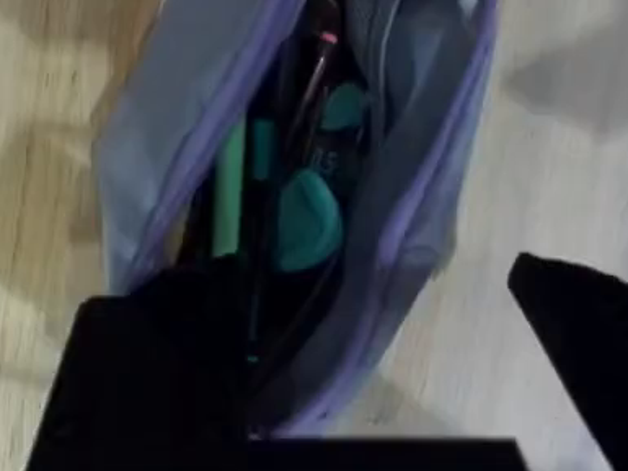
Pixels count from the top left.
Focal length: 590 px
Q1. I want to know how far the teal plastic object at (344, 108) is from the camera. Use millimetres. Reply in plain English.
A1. Depth: 236 millimetres.

